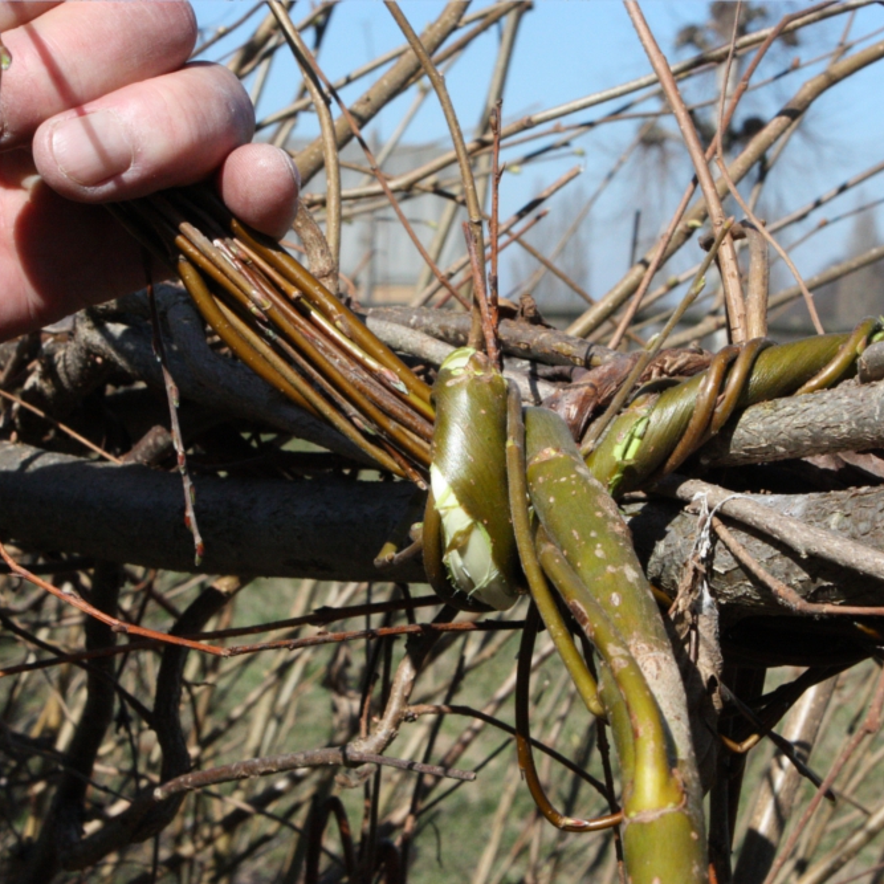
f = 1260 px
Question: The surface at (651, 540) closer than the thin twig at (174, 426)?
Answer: yes

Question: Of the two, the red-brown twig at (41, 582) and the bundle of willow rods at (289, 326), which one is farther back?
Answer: the red-brown twig

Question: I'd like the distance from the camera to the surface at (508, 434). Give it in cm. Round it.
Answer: 17cm

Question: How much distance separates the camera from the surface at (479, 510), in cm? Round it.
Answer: 16cm

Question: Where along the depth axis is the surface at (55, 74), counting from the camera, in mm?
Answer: 189mm

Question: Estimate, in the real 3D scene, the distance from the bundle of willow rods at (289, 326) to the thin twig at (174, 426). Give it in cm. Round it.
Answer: 3cm

